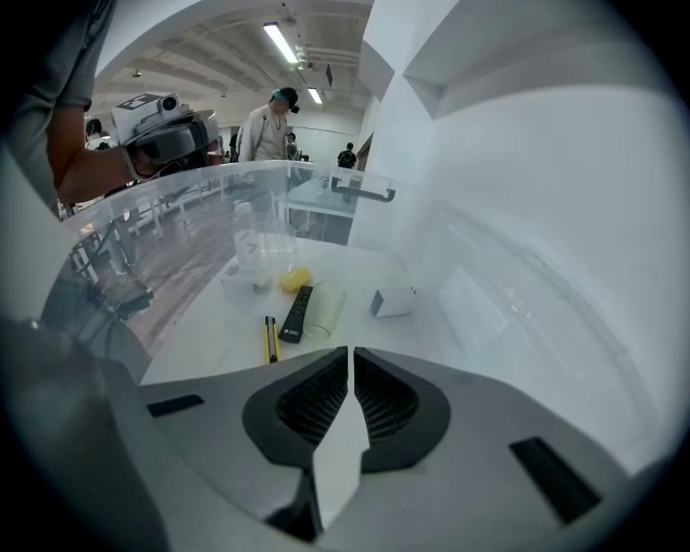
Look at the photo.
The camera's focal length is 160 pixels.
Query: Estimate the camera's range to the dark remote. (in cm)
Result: It's roughly 33.4 centimeters from the lens.
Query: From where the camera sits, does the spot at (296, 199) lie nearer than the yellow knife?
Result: no
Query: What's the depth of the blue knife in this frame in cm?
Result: No blue knife in view, so I can't say.
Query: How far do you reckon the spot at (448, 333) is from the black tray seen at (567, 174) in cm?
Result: I don't see the black tray anywhere in the frame.
